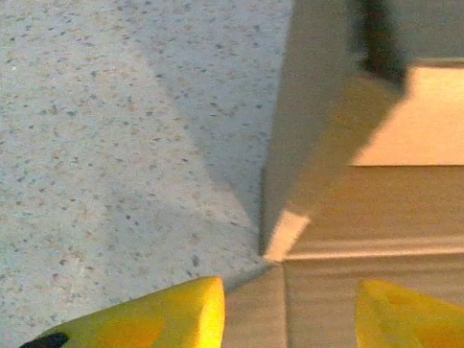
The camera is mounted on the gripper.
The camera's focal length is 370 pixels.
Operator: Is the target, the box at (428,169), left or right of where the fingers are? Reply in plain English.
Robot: For alignment with the box at (428,169), the direction of travel is right.
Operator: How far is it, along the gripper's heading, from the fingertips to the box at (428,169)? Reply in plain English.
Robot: In the gripper's forward direction, the gap from the tips to the box at (428,169) measures 12.5 cm.
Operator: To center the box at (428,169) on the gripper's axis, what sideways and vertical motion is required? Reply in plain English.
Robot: The alignment correction needed for the box at (428,169) in the tool frame is 8.0 cm to the right and 2.9 cm down.
